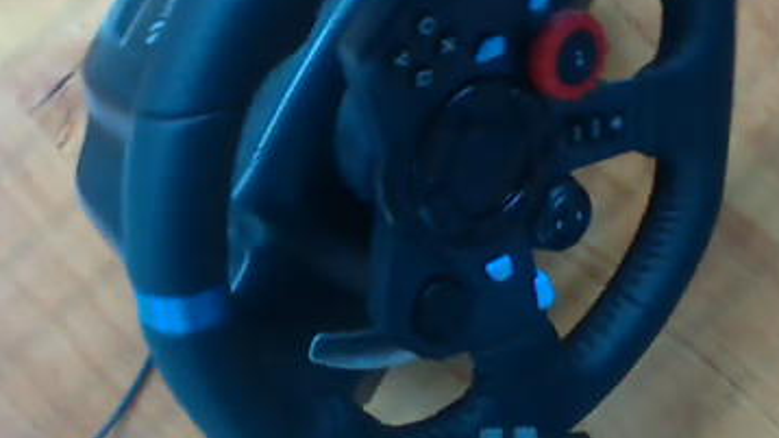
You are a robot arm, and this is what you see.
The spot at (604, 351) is 9.6 cm above the work surface.
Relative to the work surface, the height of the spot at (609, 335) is 9.4 cm.
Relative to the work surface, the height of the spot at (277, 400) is 21.2 cm.
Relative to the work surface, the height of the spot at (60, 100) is 0.0 cm.
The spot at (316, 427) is 19.8 cm above the work surface.
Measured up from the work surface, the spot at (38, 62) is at 0.0 cm.
